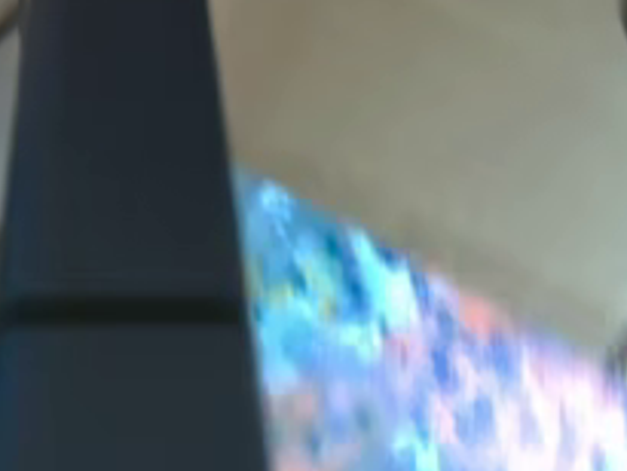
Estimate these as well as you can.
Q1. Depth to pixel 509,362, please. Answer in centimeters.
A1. 96.8 cm

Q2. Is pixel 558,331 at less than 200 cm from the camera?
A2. yes

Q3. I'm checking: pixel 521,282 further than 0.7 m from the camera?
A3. yes

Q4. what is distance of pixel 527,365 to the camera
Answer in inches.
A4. 38.0 in

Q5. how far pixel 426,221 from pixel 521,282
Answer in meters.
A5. 0.096 m

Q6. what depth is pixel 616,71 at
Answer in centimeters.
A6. 84.9 cm

